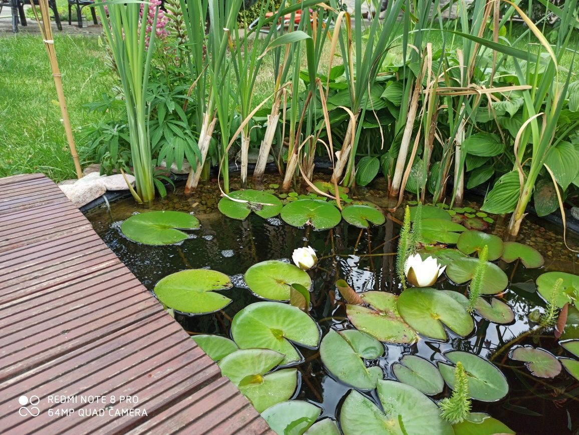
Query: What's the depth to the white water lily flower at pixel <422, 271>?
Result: 159.3 centimeters
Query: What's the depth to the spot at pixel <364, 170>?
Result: 231.5 centimeters
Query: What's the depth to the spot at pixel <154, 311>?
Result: 122.0 centimeters
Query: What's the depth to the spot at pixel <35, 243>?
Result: 141.4 centimeters
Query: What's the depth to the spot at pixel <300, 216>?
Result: 202.0 centimeters
